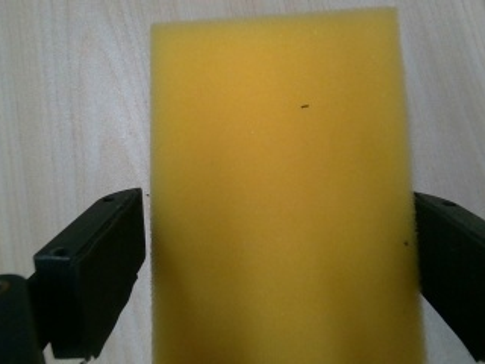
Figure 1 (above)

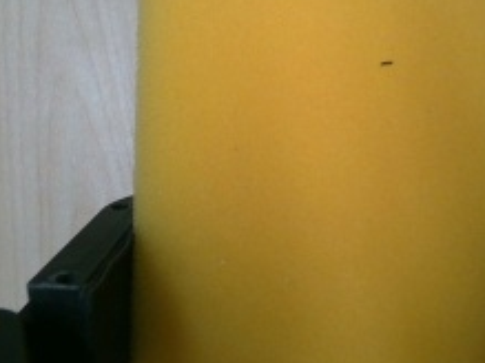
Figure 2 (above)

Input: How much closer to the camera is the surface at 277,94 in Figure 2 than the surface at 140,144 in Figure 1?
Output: 5.4 cm.
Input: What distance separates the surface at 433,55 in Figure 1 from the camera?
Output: 12.1 cm.
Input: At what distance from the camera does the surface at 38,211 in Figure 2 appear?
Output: 15.7 cm.
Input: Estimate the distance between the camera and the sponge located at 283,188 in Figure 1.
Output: 8.6 cm.
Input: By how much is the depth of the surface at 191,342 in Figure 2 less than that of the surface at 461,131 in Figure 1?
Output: 4.4 cm.
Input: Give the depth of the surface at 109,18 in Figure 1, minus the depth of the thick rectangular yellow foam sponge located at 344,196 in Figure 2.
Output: 6.2 cm.
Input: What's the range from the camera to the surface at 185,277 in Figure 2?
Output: 7.4 cm.
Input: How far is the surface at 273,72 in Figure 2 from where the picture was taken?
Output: 7.1 cm.
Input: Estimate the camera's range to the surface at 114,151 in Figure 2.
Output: 15.6 cm.
